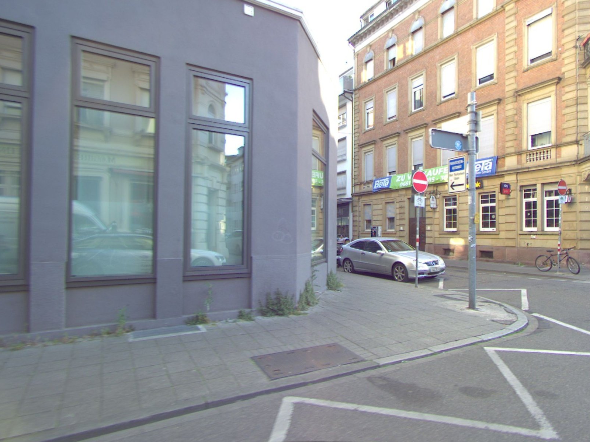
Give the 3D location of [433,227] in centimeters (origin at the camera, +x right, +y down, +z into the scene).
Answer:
(850, 38, 2164)

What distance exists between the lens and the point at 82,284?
5060 millimetres

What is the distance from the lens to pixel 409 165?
23.7 m

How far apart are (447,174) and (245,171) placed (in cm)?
437

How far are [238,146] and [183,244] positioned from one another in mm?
1946

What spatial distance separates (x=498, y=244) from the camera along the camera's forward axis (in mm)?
17829

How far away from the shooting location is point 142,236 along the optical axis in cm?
566

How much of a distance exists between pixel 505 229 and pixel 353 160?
14.0m

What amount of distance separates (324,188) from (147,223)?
4362 millimetres

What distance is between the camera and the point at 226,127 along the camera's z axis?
606cm

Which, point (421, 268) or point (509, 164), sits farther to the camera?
point (509, 164)

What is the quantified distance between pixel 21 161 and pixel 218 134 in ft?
8.89

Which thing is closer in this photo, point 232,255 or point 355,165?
point 232,255

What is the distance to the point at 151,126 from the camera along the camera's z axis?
5479 millimetres

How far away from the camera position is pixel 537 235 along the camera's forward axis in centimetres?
1617

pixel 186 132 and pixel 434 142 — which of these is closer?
pixel 186 132

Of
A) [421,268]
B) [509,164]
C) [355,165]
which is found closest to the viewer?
[421,268]

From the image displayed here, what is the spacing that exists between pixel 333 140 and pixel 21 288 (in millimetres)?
7196

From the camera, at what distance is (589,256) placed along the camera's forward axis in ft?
47.1

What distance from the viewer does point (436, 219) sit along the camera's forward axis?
70.7ft

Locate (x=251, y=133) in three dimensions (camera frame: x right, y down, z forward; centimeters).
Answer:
(-72, -140, 611)

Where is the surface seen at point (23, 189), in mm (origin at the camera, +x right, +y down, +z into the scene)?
(-3365, -383, 4782)

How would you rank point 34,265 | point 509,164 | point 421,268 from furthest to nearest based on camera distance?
point 509,164 > point 421,268 > point 34,265
